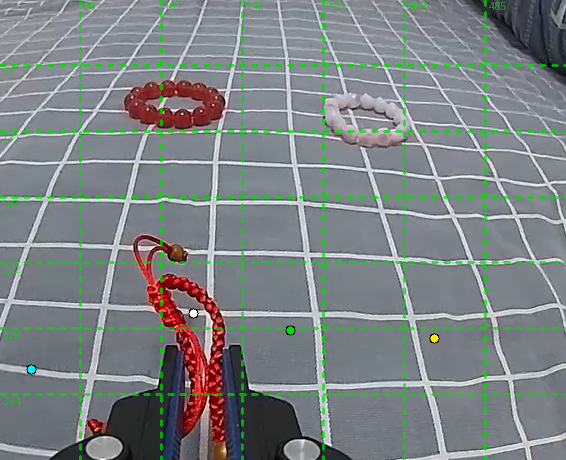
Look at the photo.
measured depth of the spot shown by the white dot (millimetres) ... 204
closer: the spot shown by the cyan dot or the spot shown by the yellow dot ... spot shown by the cyan dot
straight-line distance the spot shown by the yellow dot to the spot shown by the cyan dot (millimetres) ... 187
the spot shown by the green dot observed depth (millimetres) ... 205
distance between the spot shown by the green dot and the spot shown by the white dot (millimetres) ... 45
